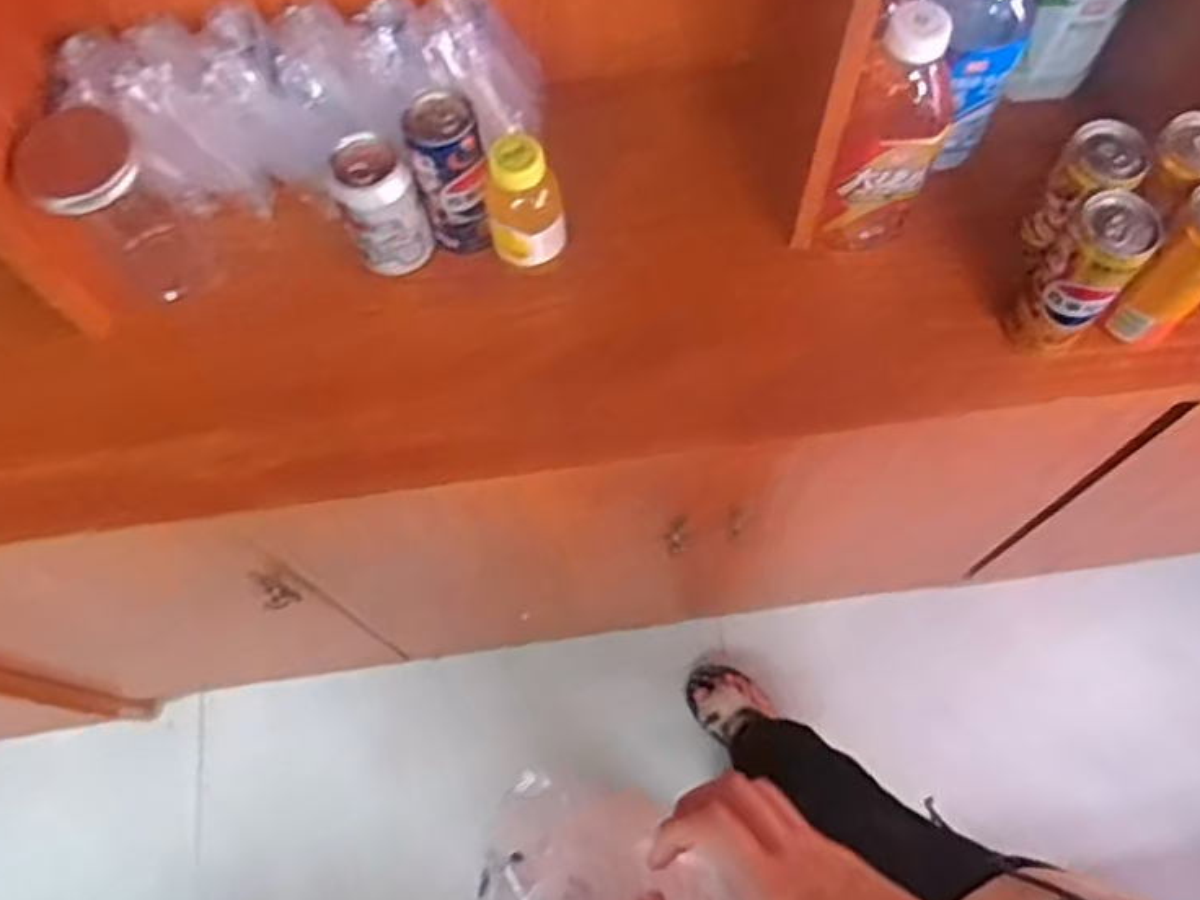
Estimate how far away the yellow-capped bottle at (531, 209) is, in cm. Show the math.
Opposite edges: (512, 131), (535, 269)
Actual size ~ 10.9 cm
Apparent size = sqrt((535 - 512)**2 + (269 - 131)**2) = 140 px
Focal length ~ 950 px
Depth = focal length * actual size / apparent size = 950 * 10.9 / 140 = 74.0 cm
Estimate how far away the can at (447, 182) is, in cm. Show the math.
Opposite edges: (428, 91), (473, 253)
Actual size ~ 13.1 cm
Apparent size = sqrt((473 - 428)**2 + (253 - 91)**2) = 168 px
Depth = focal length * actual size / apparent size = 950 * 13.1 / 168 = 74.1 cm
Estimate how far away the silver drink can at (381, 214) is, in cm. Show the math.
Opposite edges: (353, 135), (409, 275)
Actual size ~ 11.8 cm
Apparent size = sqrt((409 - 353)**2 + (275 - 135)**2) = 151 px
Depth = focal length * actual size / apparent size = 950 * 11.8 / 151 = 74.2 cm
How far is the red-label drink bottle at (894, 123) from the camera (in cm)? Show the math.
Opposite edges: (931, 0), (856, 248)
Actual size ~ 18.9 cm
Apparent size = sqrt((931 - 856)**2 + (248 - 0)**2) = 259 px
Depth = focal length * actual size / apparent size = 950 * 18.9 / 259 = 69.3 cm
